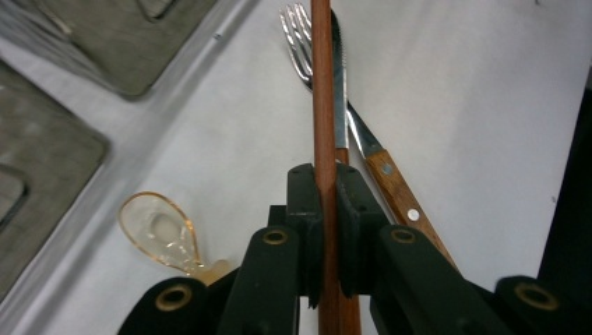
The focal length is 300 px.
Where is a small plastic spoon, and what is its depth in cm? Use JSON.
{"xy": [157, 226], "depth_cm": 15.8}
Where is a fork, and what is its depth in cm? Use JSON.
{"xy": [296, 25], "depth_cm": 20.1}
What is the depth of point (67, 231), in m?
0.155
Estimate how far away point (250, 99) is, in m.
0.184
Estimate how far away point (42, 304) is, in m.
0.144
